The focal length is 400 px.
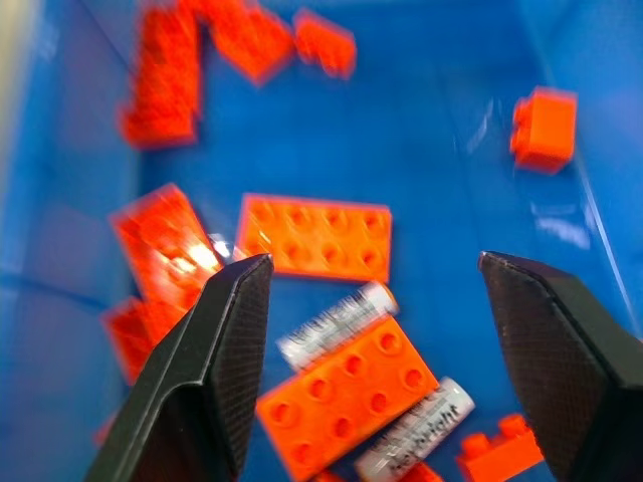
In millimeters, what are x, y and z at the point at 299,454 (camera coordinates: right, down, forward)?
(-5, 69, 127)

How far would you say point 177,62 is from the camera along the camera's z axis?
19.1 centimetres

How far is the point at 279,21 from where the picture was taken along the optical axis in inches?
8.07

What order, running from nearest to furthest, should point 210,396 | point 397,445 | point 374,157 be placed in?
point 210,396 < point 397,445 < point 374,157

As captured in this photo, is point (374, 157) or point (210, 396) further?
point (374, 157)

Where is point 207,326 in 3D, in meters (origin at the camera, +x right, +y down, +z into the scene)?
(-0.018, 0.015, 0.067)

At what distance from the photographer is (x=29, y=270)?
11.6 cm

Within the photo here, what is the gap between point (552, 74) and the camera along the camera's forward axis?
0.187m

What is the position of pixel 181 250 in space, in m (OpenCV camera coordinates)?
(-0.053, 0.004, 0.156)

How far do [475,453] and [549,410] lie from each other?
7.2 cm

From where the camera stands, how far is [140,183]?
176mm

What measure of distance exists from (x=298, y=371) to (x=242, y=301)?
7.8 centimetres

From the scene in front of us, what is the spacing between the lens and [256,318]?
0.082 metres

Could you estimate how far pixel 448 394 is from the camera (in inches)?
5.34

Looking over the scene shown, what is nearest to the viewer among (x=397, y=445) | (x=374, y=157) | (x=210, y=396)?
(x=210, y=396)

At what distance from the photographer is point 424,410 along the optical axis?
13.4 centimetres

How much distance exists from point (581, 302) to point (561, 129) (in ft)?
0.409

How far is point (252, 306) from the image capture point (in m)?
0.080

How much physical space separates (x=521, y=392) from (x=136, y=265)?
5.37 inches

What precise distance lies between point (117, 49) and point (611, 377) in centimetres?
21.5

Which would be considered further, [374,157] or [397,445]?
[374,157]

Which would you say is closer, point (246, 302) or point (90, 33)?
point (246, 302)
